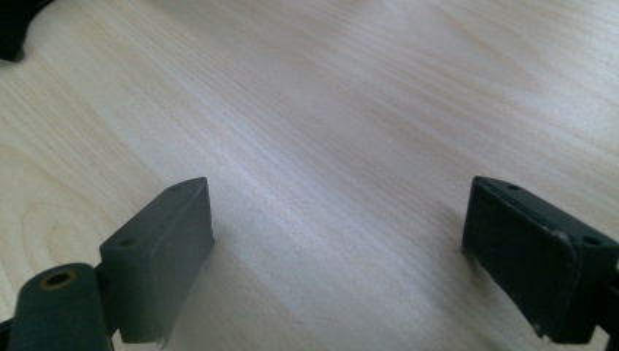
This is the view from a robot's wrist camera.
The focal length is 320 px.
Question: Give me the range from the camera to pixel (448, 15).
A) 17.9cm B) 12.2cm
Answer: A

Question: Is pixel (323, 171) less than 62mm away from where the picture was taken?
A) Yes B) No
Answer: B

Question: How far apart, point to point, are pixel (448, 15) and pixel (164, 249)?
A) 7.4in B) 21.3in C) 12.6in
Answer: A

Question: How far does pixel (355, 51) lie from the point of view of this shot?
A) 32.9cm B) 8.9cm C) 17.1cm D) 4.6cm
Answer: C

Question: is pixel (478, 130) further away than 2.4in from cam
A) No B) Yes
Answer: B

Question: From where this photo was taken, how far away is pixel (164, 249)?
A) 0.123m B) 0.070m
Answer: B

